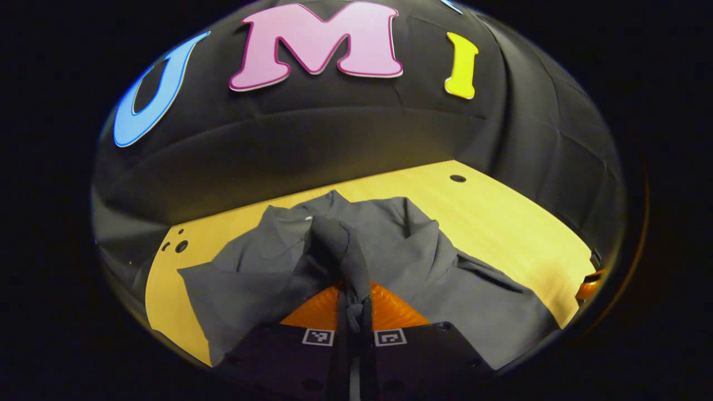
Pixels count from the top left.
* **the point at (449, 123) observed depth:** 0.449 m
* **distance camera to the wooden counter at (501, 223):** 0.294 m
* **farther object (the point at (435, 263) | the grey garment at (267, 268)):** the grey garment at (267, 268)
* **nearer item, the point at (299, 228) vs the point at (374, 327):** the point at (374, 327)
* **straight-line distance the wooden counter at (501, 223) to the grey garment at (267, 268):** 0.472 m
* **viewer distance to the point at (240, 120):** 0.265 m
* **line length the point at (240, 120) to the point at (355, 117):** 0.251 m
